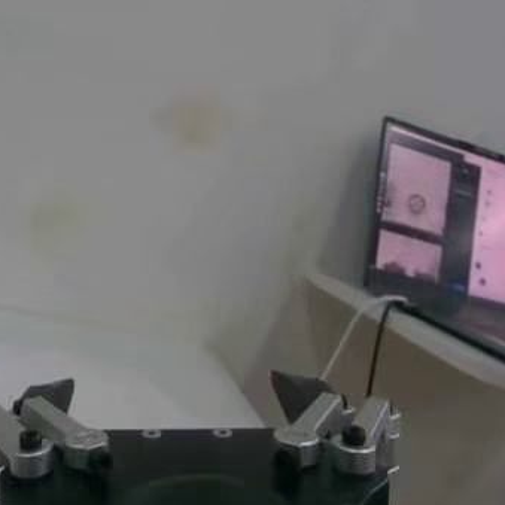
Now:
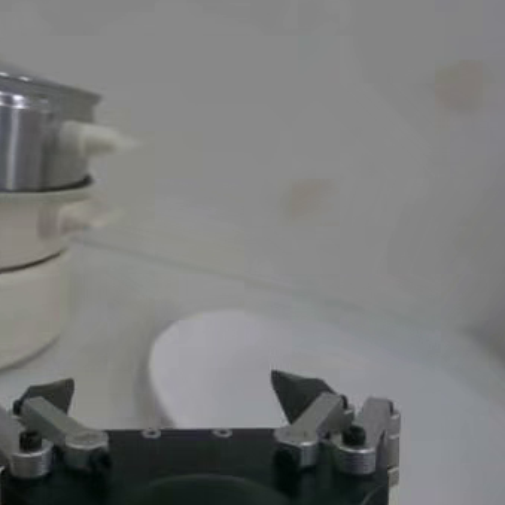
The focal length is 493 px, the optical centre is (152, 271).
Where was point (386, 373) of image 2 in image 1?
[108, 397]
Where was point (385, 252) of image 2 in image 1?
[129, 273]
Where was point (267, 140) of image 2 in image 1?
[8, 157]
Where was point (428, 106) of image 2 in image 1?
[160, 135]
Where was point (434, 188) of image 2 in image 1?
[169, 212]
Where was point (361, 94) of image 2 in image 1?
[100, 118]
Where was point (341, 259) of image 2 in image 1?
[89, 281]
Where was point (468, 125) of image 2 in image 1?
[195, 156]
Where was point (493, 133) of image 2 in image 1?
[216, 164]
